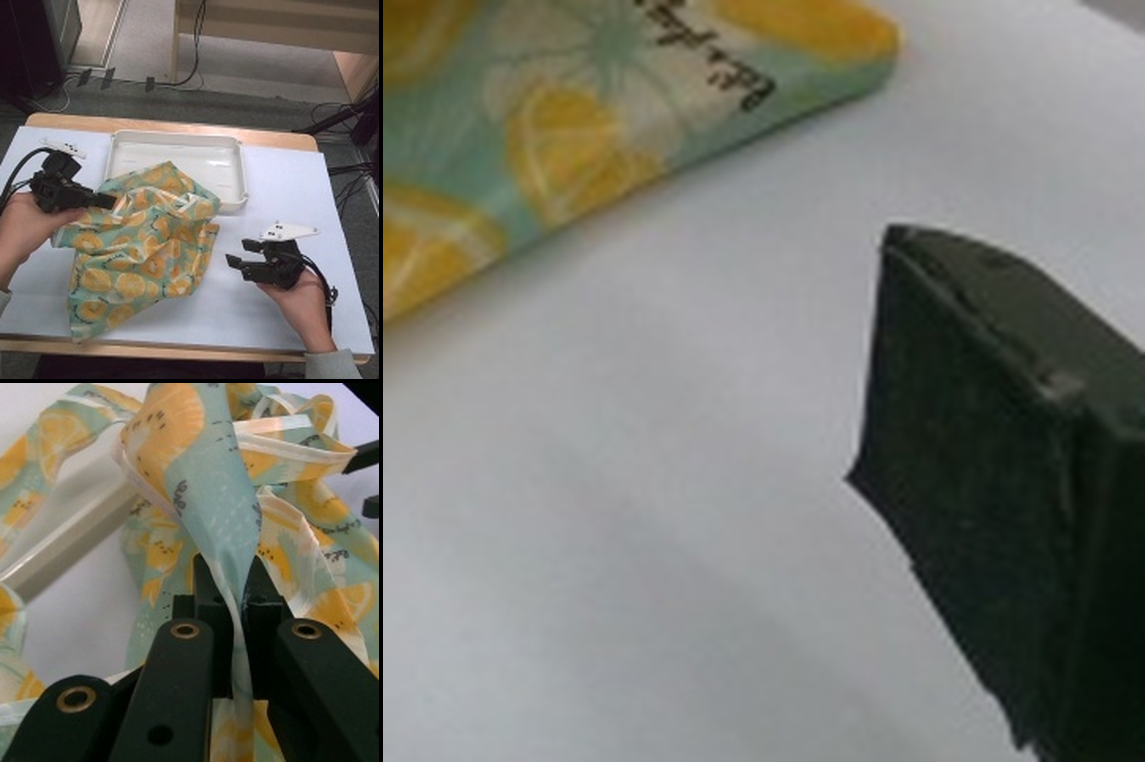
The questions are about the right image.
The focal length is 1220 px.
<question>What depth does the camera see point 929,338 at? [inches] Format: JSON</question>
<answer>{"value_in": 3.8}</answer>
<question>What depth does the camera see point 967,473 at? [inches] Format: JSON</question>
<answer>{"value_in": 3.6}</answer>
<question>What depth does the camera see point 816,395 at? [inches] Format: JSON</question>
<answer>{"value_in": 6.5}</answer>
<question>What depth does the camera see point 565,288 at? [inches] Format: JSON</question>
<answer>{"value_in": 6.8}</answer>
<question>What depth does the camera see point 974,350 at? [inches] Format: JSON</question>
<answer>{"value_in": 3.5}</answer>
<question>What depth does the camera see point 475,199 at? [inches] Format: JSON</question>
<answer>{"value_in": 6.4}</answer>
